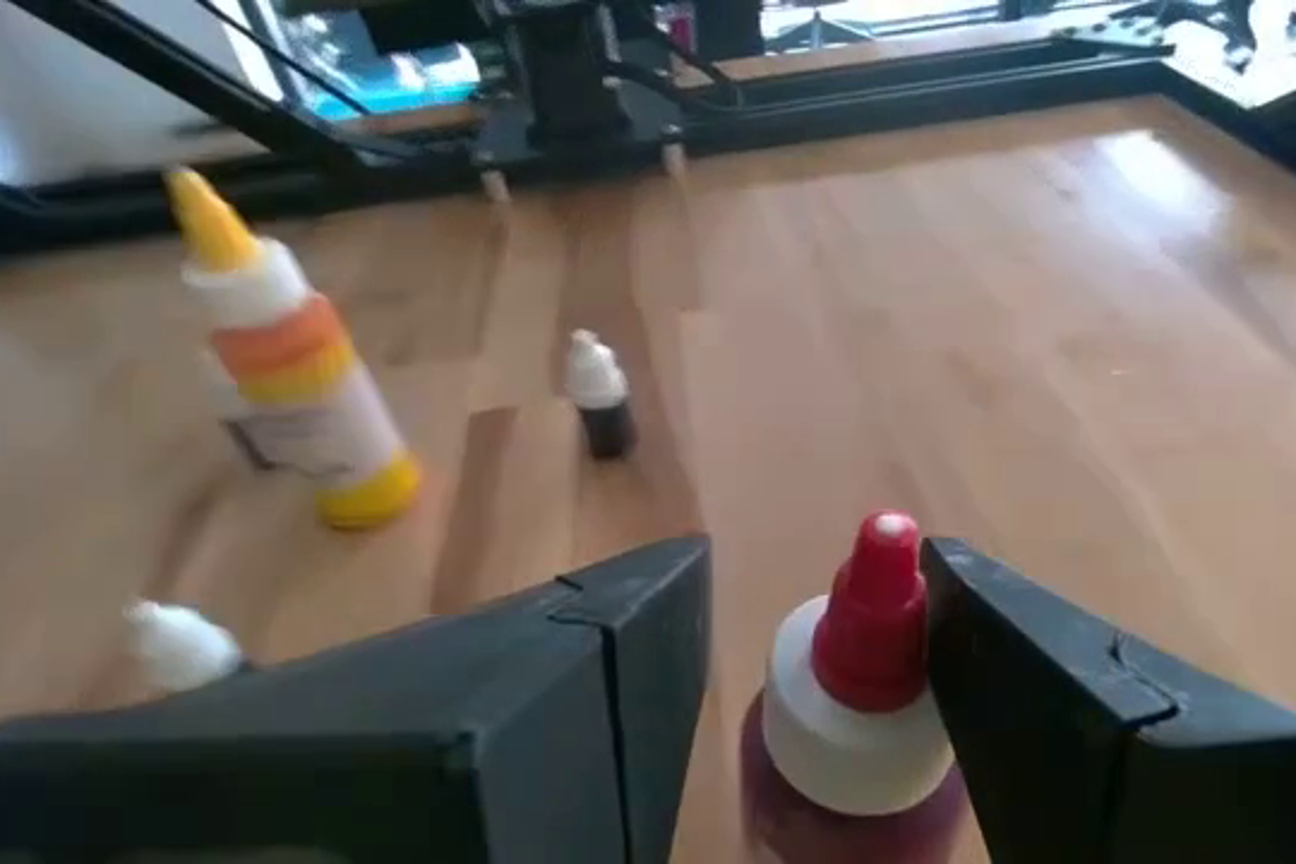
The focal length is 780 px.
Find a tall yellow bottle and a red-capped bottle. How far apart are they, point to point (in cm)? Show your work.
Tall yellow bottle: pixel (322, 428), depth ≈ 23.5 cm
Red-capped bottle: pixel (850, 778), depth ≈ 9.4 cm
Difference across the image ≈ 14.9 cm
Depth difference = 23.5 − 9.4 = 14.1 cm
Distance = √(difference across the image² + depth difference²) = √(14.9² + 14.1²) = 20.5 cm
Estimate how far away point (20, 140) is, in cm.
44.4
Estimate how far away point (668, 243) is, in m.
0.355
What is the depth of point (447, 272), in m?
0.350
